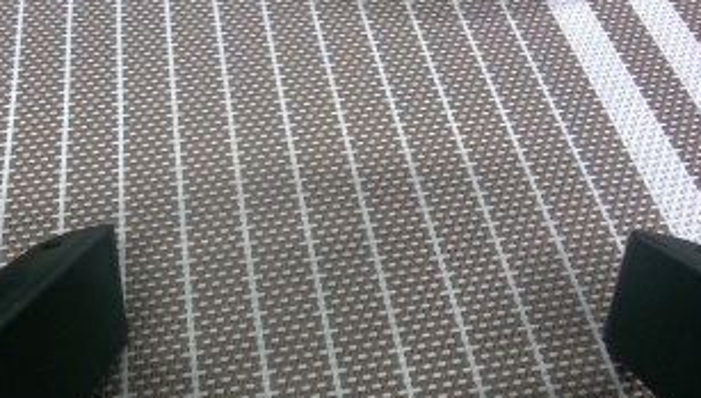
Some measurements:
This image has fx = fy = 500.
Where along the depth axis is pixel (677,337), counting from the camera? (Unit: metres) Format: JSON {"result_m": 0.074}
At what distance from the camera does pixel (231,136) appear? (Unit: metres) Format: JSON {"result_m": 0.115}
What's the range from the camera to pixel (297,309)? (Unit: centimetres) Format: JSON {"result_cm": 9.6}
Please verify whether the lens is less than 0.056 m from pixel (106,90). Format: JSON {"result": false}
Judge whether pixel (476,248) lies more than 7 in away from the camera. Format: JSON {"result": false}
